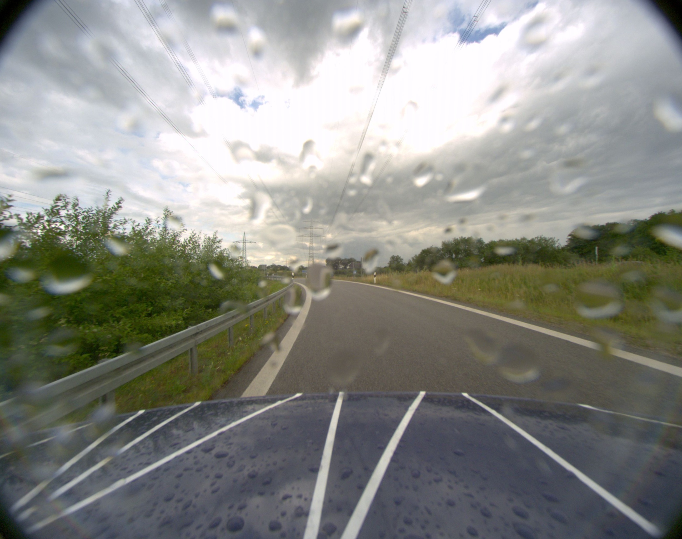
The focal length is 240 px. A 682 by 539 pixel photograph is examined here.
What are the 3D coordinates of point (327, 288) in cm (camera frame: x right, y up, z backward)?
(-117, -134, -1961)

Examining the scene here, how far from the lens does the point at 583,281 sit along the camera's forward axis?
35.7ft

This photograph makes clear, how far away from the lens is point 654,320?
6.67 m

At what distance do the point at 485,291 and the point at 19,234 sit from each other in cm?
1669

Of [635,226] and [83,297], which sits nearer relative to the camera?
[83,297]

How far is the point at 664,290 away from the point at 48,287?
15415 mm

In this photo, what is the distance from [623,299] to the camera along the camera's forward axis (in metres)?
8.28

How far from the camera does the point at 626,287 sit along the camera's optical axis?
8.28 m

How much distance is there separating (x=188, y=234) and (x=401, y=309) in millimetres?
7545

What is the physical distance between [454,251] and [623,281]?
4628cm

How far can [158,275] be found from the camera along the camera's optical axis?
5064 millimetres

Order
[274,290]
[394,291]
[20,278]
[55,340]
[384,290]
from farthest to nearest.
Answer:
[274,290], [384,290], [394,291], [20,278], [55,340]

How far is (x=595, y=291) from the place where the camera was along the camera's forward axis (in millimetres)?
9190

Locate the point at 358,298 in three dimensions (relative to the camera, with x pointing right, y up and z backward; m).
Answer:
(0.83, -1.38, -12.61)

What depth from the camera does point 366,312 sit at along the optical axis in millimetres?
8576

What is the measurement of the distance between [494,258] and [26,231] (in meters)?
56.9

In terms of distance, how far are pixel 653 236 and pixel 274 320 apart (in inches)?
3553

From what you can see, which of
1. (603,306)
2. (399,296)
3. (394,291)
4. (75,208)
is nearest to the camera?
(75,208)

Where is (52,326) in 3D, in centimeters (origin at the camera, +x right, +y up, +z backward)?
(-396, -74, -327)

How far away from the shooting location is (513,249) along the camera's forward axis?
156ft

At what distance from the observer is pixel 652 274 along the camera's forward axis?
838 centimetres

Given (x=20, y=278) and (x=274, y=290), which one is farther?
(x=274, y=290)

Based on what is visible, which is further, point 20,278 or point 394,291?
point 394,291
